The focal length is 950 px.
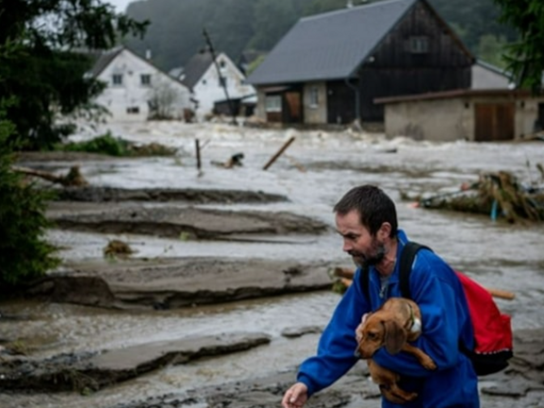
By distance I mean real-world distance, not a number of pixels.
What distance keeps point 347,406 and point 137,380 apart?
1668 millimetres

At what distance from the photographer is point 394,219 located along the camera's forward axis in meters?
3.69

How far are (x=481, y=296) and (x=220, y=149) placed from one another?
38.7 meters

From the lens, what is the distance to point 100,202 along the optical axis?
751 inches

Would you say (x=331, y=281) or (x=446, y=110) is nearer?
(x=331, y=281)

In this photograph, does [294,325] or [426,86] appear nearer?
[294,325]

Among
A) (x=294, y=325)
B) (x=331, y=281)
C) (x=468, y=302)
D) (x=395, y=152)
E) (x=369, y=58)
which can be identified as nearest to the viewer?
(x=468, y=302)

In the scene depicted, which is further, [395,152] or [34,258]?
[395,152]

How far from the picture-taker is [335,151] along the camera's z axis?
42.1 m

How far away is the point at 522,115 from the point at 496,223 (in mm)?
30377

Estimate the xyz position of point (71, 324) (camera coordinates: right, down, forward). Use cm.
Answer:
(-189, 113, 899)

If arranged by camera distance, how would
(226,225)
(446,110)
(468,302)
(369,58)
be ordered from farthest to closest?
1. (369,58)
2. (446,110)
3. (226,225)
4. (468,302)

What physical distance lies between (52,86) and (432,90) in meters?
42.9

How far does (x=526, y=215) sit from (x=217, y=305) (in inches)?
385

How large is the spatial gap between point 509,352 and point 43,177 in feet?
50.3

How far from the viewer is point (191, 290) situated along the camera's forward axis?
10.0 meters

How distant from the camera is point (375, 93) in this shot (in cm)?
6119

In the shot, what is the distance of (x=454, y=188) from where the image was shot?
76.3 ft

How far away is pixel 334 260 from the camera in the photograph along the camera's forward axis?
1297 centimetres

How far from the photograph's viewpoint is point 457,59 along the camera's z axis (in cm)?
6420

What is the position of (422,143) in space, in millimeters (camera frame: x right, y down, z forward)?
(7240, -2931, 45746)

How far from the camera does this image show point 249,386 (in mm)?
6642

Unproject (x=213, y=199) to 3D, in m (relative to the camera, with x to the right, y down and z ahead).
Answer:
(-1.22, -0.09, 19.79)
